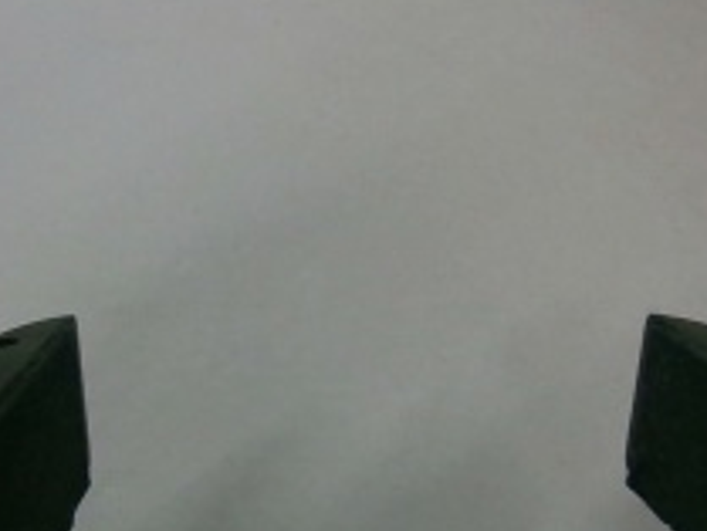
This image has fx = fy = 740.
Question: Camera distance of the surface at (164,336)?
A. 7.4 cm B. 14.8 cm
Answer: B

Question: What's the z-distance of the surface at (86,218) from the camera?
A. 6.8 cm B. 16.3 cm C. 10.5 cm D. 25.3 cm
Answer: B

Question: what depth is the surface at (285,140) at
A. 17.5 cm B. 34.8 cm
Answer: A

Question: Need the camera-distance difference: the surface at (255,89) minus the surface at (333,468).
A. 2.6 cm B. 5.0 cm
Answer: B

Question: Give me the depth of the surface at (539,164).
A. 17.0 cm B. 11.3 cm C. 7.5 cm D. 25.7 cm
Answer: A

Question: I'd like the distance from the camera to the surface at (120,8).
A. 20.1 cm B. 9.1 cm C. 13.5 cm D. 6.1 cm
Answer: A

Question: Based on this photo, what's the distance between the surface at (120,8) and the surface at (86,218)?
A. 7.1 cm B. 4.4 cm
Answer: A

